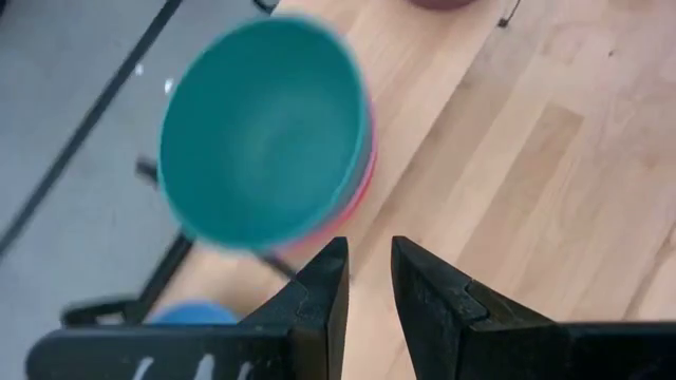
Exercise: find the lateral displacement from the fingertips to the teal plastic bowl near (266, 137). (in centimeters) 6.9 cm to the left.
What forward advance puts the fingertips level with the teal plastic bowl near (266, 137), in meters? 0.172 m.
